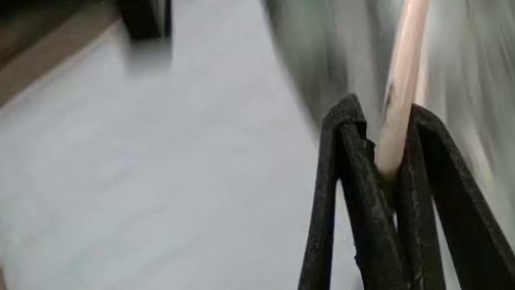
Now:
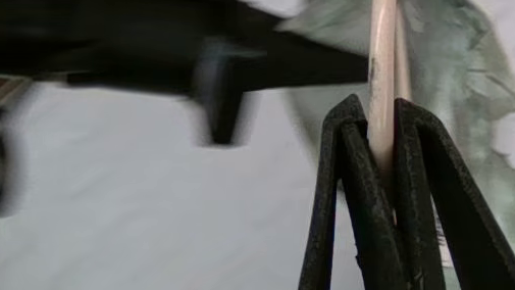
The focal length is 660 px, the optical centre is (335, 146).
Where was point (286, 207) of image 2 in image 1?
[291, 221]
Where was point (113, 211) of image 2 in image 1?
[133, 204]
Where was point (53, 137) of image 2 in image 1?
[84, 126]
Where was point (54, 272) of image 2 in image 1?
[75, 253]
